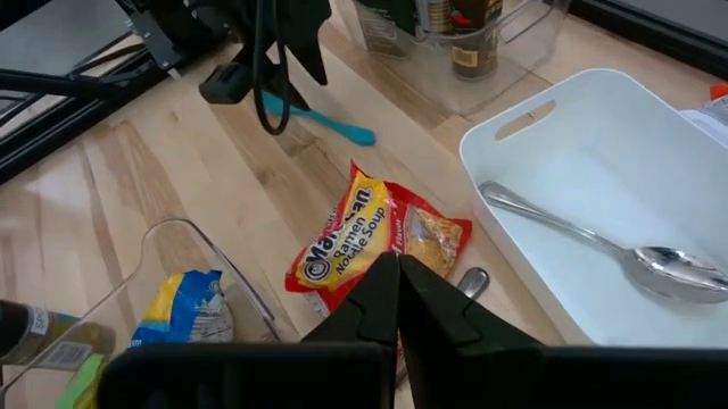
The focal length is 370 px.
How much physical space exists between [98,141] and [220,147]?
0.704 feet

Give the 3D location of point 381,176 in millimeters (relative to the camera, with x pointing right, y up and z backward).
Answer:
(17, 31, -380)

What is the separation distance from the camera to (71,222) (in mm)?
458

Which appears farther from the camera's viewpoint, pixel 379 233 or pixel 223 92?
pixel 223 92

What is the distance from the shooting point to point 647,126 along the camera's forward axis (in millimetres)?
272

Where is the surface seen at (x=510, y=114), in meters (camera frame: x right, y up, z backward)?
(0.113, 0.072, -0.286)

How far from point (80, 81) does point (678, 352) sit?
2.170 ft

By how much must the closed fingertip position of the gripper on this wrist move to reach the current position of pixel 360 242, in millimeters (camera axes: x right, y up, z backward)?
(-14, -8, -168)

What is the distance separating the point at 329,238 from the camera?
0.280m

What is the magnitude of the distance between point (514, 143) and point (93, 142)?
561 millimetres

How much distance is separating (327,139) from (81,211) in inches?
12.94

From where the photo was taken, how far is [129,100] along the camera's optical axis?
21.80 inches

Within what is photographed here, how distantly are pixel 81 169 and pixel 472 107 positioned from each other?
20.48 inches

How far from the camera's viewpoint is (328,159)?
40.7cm

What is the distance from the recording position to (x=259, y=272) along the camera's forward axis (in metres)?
0.359

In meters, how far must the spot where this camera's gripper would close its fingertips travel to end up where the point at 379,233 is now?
0.172

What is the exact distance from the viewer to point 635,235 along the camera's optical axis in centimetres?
29.1

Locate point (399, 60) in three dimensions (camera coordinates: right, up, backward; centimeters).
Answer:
(4.2, 17.6, -44.6)

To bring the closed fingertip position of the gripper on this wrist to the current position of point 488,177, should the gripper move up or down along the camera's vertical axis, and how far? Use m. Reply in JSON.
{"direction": "up", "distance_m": 0.044}

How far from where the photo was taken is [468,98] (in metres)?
0.387

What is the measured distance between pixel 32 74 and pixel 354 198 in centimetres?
48.9

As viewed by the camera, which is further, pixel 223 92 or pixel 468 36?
pixel 223 92

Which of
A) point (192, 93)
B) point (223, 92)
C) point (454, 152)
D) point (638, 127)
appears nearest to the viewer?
point (638, 127)

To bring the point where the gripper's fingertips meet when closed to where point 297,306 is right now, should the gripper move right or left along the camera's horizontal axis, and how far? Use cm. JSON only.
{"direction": "left", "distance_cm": 7.1}

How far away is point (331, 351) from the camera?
3.5cm

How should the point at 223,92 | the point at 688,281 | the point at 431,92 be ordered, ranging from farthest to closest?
the point at 431,92, the point at 223,92, the point at 688,281
